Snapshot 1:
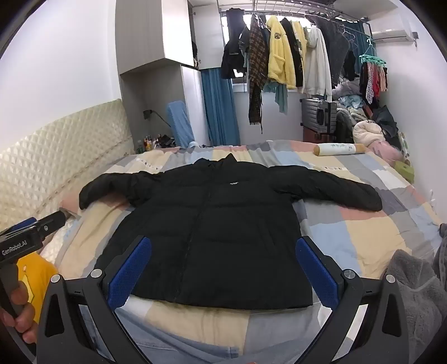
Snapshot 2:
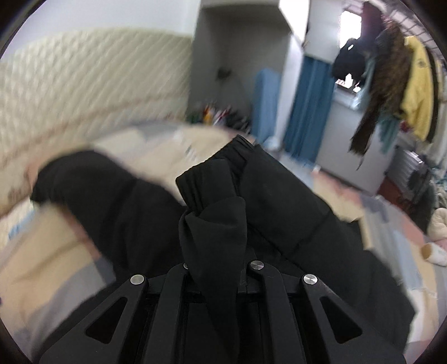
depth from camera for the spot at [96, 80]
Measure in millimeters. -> 398 millimeters.
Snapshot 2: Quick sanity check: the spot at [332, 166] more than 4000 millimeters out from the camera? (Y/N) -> N.
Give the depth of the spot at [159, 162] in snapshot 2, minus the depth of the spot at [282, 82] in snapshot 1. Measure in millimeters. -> -754 millimeters.
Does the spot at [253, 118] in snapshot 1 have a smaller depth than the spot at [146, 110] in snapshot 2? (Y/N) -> N.
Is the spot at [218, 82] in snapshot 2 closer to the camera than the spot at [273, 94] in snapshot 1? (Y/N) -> Y.
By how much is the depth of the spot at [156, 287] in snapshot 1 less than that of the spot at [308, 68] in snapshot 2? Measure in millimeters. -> 924 millimeters.
